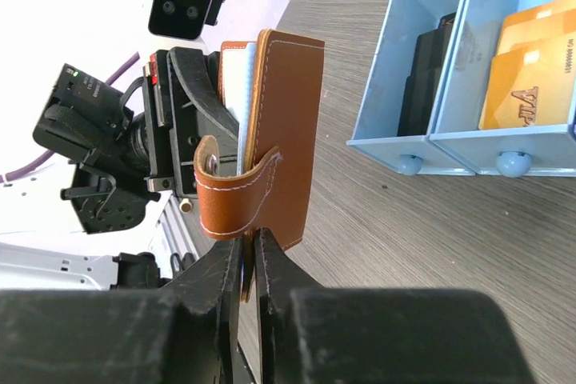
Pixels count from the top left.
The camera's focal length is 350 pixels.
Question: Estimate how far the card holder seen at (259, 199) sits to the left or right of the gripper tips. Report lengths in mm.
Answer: right: 5

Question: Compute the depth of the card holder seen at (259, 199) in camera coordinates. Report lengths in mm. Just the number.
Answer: 124

